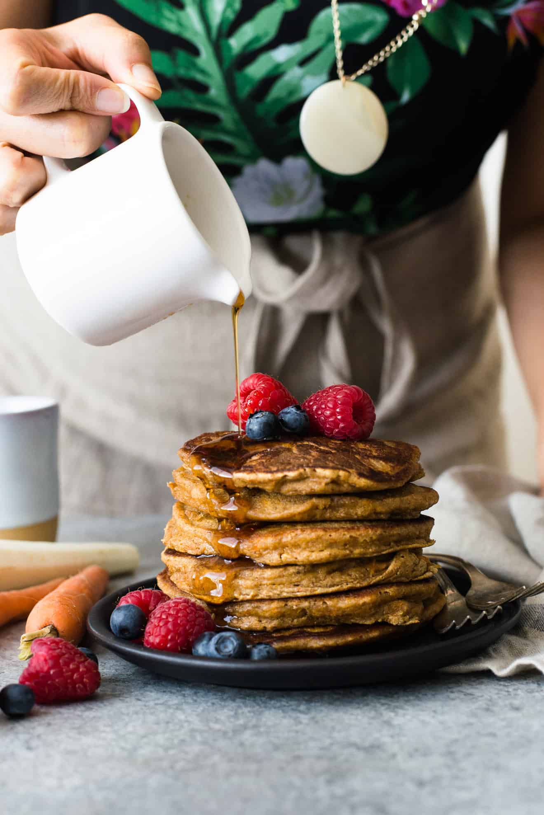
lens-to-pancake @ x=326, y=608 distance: 44.5 cm
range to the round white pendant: 57.5 cm
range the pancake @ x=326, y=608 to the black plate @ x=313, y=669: 3.6 cm
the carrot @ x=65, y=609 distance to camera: 50.3 cm
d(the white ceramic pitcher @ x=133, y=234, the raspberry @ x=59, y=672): 15.3 cm
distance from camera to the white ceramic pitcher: 44.5 cm
